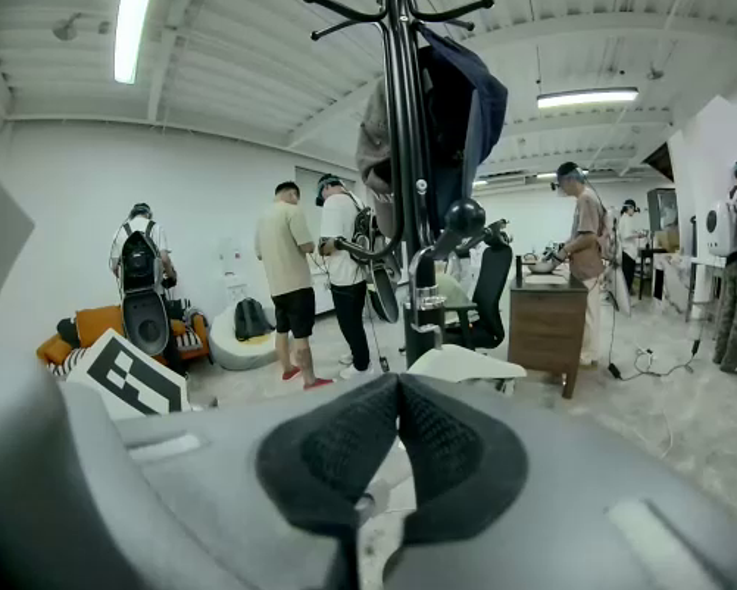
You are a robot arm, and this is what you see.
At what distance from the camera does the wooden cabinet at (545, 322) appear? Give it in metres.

Roughly 1.148 metres

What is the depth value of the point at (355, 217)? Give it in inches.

Roughly 60.8 inches

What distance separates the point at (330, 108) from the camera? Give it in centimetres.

Roughly 226.4 centimetres

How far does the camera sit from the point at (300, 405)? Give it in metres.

Roughly 0.076 metres

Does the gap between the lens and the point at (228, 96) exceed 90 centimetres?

Yes

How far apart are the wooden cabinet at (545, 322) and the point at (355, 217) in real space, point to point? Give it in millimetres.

Roughly 1476 millimetres

